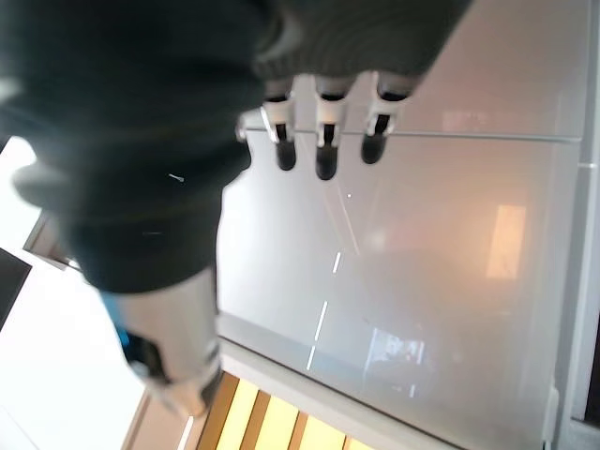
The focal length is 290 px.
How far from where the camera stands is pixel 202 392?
3.22 inches

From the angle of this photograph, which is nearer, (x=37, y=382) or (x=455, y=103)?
(x=455, y=103)

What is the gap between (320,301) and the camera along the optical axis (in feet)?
1.67

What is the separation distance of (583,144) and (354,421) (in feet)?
1.74

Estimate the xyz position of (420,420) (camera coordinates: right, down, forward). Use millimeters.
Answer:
(185, 250, 409)

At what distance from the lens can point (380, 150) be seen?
0.16m

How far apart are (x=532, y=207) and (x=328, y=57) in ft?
1.71

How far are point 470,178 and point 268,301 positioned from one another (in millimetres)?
399

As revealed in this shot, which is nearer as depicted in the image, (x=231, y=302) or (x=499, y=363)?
(x=499, y=363)

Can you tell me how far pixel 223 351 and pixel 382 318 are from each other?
27.6cm

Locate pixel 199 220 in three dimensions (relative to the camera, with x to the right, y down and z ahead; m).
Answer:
(-0.018, -0.004, 0.061)

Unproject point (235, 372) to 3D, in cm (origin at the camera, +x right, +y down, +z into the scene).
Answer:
(-8.4, 22.3, 49.5)

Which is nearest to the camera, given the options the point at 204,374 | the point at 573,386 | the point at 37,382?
the point at 204,374

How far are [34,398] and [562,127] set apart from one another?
1.39 m

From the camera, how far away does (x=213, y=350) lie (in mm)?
81

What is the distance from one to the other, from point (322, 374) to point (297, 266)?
7.24 inches

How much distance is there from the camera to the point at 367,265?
0.50 metres

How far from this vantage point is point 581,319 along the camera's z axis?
0.38 metres

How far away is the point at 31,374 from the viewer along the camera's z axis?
2.862 feet

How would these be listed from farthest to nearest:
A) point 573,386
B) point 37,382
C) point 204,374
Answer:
point 37,382 → point 573,386 → point 204,374

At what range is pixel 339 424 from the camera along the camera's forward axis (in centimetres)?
41.8

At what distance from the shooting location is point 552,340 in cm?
38.7

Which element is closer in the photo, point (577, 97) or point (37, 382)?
point (577, 97)
